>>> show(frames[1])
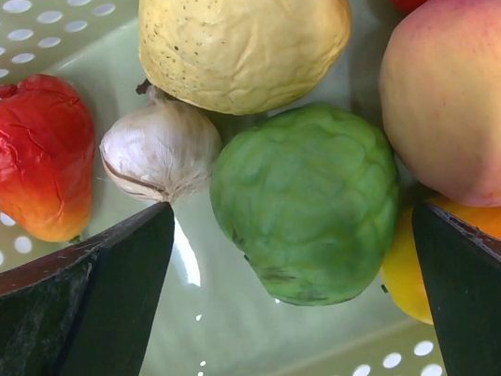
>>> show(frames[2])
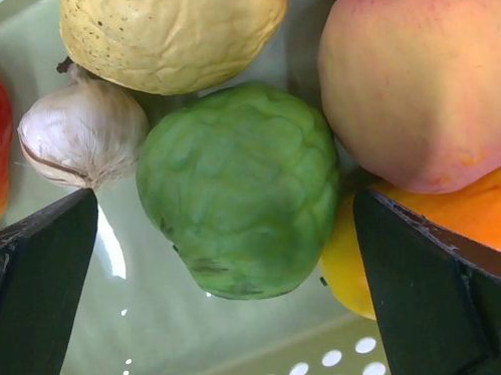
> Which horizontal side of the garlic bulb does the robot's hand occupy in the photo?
right
